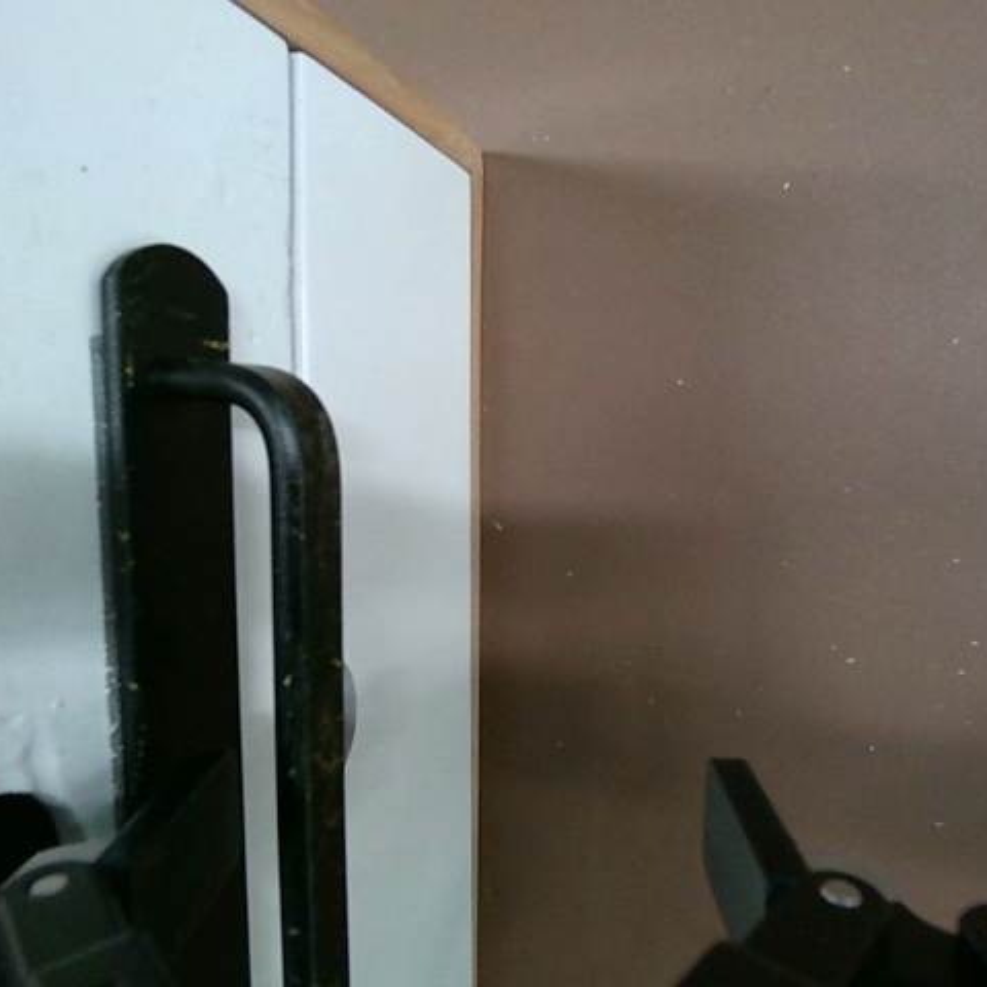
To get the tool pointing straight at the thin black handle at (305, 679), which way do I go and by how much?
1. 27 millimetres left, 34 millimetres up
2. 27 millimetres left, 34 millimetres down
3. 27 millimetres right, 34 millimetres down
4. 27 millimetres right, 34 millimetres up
1.
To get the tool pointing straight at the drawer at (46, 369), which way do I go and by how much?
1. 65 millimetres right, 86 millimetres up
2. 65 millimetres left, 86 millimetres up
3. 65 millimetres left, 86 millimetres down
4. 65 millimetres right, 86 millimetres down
2.
